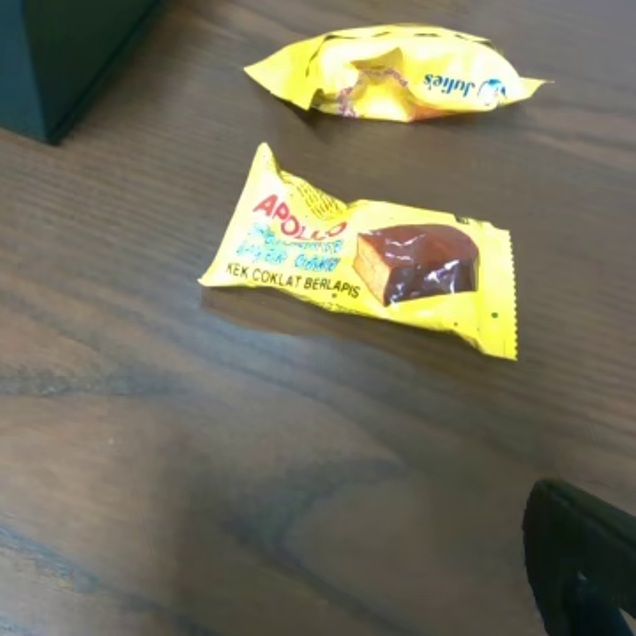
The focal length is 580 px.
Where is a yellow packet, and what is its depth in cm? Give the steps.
Location: (391, 262)
Opposite edges: (234, 215), (512, 282)
Size in pixels = sqrt((512 - 234)^2 + (282 - 215)^2) = 286 px
Physical size ≈ 10.2 cm
Depth = focal length * physical size / size in pixels = 580 * 10.2 / 286 = 20.7 cm
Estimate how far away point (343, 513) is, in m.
0.178
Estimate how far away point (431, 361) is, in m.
0.207
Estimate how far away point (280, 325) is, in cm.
20.5
